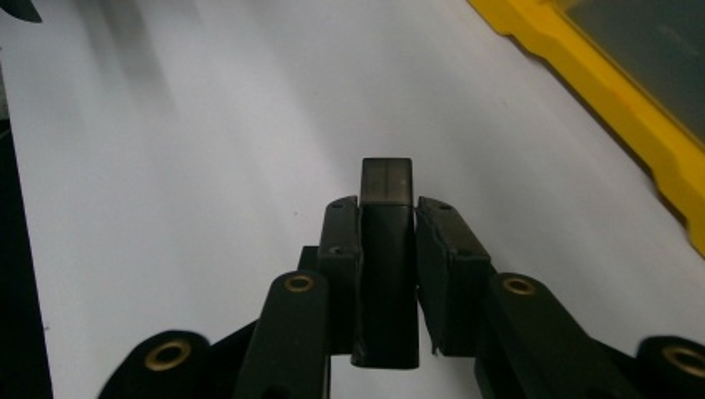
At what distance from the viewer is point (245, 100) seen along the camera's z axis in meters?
0.21

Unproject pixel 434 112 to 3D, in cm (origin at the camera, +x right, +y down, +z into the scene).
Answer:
(4.5, -4.7, 19.7)

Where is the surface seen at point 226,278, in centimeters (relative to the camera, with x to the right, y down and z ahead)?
(-6.0, 3.8, 17.4)

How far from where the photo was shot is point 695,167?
149mm

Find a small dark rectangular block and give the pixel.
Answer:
(386, 177)

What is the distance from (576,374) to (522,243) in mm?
130

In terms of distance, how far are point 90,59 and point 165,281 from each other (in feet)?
0.55

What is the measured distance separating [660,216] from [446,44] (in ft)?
0.46

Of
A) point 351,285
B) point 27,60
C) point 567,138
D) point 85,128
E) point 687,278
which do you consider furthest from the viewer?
point 27,60

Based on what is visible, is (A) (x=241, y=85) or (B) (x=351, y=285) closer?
(B) (x=351, y=285)

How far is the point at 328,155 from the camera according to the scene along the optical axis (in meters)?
0.19

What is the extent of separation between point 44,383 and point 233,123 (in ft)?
0.50

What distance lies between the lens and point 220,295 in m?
0.17

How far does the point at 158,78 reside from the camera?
8.86 inches

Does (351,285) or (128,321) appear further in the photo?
(128,321)

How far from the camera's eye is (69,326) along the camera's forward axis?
0.17m

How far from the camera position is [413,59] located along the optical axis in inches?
8.35

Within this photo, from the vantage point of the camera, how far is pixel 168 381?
0.167 ft
